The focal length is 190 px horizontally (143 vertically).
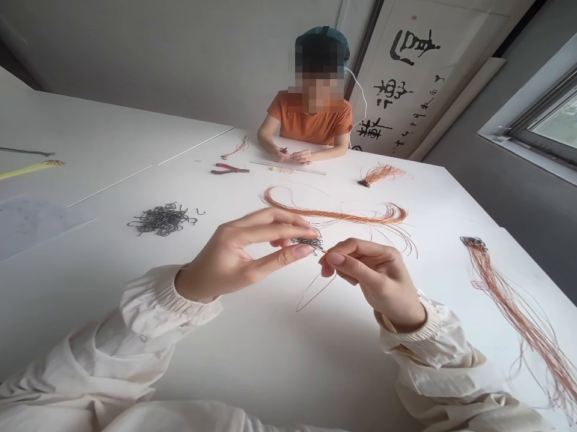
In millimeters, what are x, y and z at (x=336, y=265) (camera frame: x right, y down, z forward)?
(47, 64, 180)

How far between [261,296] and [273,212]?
0.755ft

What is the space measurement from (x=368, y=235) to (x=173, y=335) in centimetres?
45.1

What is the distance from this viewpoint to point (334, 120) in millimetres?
835

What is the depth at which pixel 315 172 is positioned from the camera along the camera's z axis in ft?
2.47

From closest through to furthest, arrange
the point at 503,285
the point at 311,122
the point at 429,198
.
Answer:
the point at 503,285 → the point at 429,198 → the point at 311,122

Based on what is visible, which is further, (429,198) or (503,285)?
(429,198)

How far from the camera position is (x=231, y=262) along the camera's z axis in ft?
0.53

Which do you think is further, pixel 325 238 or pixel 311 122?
pixel 311 122

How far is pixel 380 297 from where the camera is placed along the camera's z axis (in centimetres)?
16.6

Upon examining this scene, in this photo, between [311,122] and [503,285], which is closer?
[503,285]

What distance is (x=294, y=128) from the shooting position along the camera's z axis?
3.024 ft

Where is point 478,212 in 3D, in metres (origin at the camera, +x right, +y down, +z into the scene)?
(0.738, -0.019, 0.657)

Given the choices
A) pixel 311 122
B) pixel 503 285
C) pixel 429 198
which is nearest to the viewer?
pixel 503 285

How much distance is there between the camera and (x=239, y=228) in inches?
6.58

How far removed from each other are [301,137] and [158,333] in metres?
1.05

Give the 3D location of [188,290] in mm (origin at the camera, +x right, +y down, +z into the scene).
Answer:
(-85, 86, 175)

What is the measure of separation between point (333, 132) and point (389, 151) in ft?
3.83

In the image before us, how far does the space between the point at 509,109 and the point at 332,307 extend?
161.2 cm

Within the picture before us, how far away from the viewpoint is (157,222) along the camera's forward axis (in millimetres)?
473

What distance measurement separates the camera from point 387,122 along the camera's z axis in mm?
1537

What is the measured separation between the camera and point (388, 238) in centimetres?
49.5

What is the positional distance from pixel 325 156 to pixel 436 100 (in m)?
1.24
